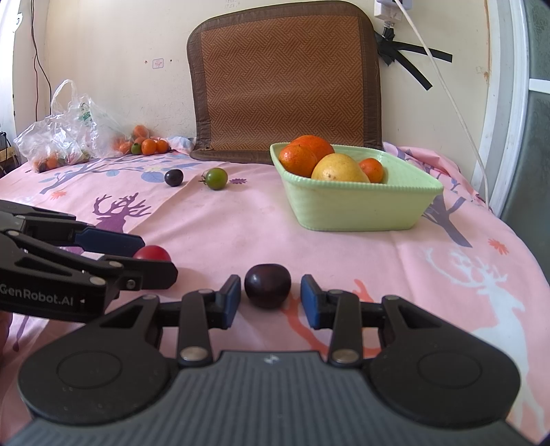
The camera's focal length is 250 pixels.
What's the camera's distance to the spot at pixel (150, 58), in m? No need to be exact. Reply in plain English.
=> The camera sees the spot at pixel (150, 58) at a depth of 0.49 meters.
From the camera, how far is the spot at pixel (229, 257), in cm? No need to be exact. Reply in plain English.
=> The range from the camera to the spot at pixel (229, 257) is 20 centimeters.
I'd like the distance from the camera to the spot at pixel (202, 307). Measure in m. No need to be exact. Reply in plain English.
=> The estimated depth of the spot at pixel (202, 307) from the camera is 0.08 meters.
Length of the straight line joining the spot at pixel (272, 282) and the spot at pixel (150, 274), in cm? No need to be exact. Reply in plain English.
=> Measured point to point, the spot at pixel (272, 282) and the spot at pixel (150, 274) are 7 centimeters apart.
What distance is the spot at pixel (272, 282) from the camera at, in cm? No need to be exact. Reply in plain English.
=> The camera is separated from the spot at pixel (272, 282) by 15 centimeters.
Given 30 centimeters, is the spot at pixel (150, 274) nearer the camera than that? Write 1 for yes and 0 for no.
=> 1
